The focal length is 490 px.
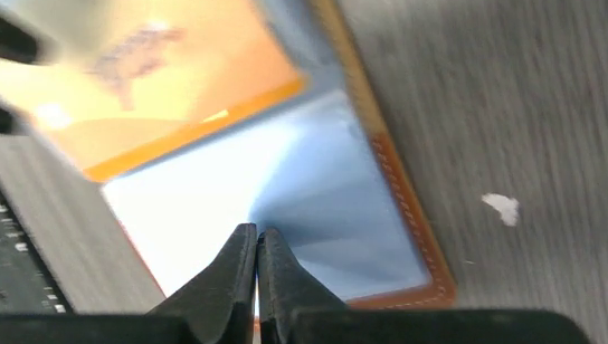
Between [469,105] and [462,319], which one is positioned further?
[469,105]

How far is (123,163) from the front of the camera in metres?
0.143

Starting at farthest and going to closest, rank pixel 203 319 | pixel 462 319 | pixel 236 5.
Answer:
1. pixel 236 5
2. pixel 203 319
3. pixel 462 319

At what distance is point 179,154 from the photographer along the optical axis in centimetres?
13.8

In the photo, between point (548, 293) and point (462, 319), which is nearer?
point (462, 319)

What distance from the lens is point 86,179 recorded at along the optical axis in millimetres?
175

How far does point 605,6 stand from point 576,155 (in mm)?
32

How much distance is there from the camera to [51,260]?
207 mm

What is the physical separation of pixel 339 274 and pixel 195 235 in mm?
48

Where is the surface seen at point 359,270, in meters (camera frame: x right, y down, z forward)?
(0.016, 0.029, 0.142)

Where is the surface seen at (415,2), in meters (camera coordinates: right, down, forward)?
(0.024, -0.037, 0.109)

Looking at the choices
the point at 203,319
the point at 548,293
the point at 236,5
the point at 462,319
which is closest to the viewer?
the point at 462,319

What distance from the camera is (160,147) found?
13.5 centimetres

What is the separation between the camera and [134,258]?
0.608ft

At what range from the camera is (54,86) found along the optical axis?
0.129 metres

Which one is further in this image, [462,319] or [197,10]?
[197,10]

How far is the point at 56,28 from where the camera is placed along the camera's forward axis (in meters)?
0.118

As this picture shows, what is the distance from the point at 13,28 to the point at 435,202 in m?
0.107

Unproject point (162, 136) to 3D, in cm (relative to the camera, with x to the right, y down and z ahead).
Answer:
(-3.9, -1.0, 13.1)

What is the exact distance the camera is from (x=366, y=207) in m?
0.131

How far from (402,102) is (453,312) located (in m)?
0.090

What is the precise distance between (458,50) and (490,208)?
41 millimetres

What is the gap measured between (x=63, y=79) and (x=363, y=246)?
3.74 inches
